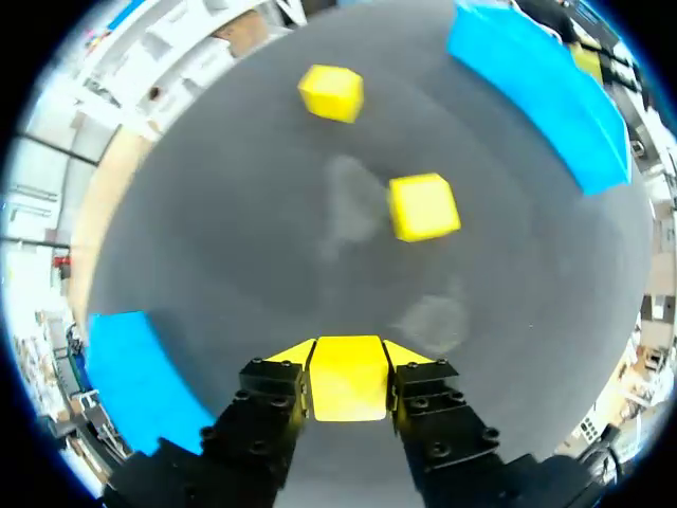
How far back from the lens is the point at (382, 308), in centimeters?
14.9 centimeters

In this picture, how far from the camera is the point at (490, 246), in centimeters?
14.3 centimeters

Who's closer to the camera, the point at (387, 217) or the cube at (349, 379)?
The cube at (349, 379)

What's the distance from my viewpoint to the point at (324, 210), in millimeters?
154 millimeters

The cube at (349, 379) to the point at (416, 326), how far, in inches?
2.9 inches

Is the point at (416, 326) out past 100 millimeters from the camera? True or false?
True

